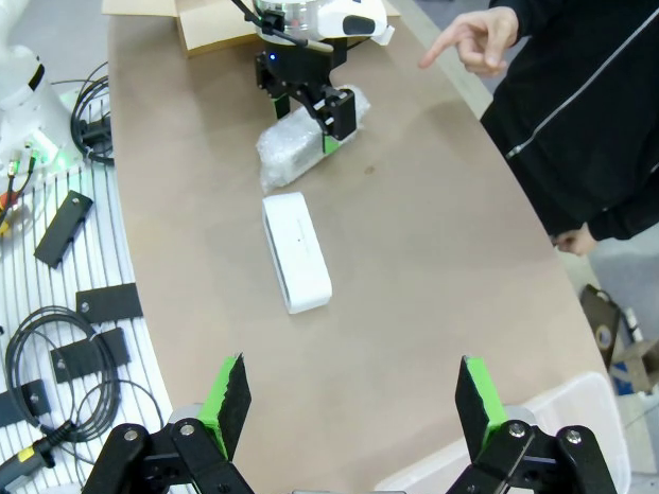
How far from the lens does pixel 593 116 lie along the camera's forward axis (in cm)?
48.4

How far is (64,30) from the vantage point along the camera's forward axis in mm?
1772

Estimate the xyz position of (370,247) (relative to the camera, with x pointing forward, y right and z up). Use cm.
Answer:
(50.9, 5.5, -0.1)

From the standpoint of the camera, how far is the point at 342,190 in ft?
1.76

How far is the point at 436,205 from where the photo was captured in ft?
1.80

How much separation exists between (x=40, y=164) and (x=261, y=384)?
2.120ft

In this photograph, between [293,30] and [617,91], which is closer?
[293,30]

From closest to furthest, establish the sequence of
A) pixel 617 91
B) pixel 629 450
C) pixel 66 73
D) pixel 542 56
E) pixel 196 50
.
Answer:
1. pixel 617 91
2. pixel 542 56
3. pixel 196 50
4. pixel 629 450
5. pixel 66 73

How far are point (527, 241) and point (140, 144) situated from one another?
0.62 m

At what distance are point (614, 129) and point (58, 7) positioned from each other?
3.15m

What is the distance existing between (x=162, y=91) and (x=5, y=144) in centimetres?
37.1

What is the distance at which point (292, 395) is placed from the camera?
42.8cm

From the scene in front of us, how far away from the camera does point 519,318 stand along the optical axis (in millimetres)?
498

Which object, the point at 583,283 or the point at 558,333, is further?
the point at 583,283

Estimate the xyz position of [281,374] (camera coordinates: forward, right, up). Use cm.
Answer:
(43.6, -5.6, -15.1)

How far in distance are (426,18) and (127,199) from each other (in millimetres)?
2254

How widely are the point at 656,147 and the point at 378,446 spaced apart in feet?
1.95

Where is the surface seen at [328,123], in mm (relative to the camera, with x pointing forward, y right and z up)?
(428, -1, 142)

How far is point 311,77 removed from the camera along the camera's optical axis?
37.4 cm

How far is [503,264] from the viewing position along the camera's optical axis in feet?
1.73

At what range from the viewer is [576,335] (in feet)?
1.64

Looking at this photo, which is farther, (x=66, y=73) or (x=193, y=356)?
(x=66, y=73)

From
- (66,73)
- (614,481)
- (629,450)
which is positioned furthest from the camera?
(66,73)
